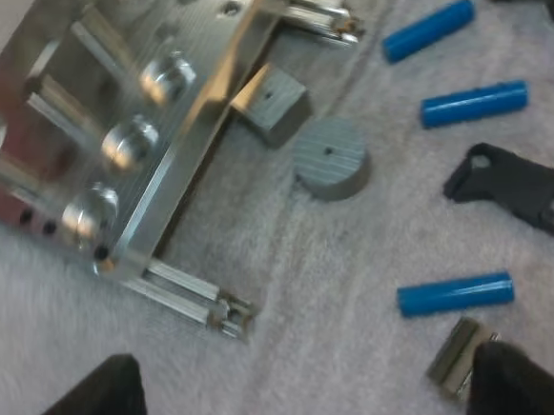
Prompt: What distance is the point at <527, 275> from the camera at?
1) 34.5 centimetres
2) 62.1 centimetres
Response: 1

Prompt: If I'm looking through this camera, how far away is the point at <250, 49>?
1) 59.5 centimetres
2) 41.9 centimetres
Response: 2

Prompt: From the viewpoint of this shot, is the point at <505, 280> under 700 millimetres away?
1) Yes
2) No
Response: 1

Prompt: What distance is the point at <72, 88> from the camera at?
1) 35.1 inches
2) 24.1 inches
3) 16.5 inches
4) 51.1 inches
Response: 3

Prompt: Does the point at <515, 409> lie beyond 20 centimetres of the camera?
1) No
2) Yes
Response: 1

